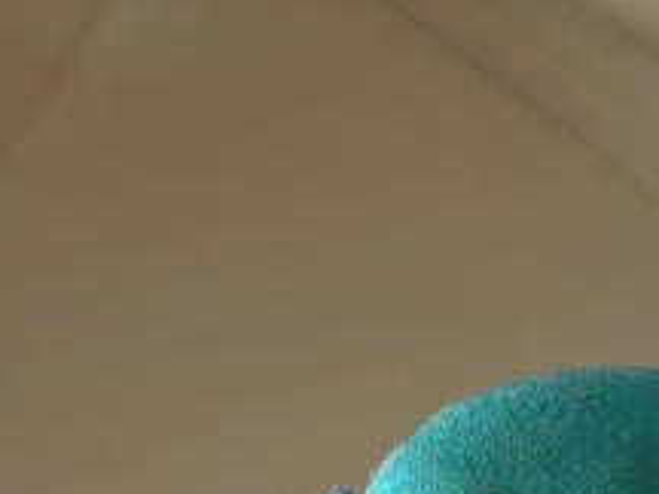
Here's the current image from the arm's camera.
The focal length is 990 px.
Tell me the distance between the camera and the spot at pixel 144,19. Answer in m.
The camera is separated from the spot at pixel 144,19 by 0.894 meters.
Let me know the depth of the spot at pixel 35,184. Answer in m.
The spot at pixel 35,184 is at a depth of 0.897 meters.
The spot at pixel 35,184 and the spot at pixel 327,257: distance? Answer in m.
A straight line from the spot at pixel 35,184 to the spot at pixel 327,257 would be 0.268 meters long.
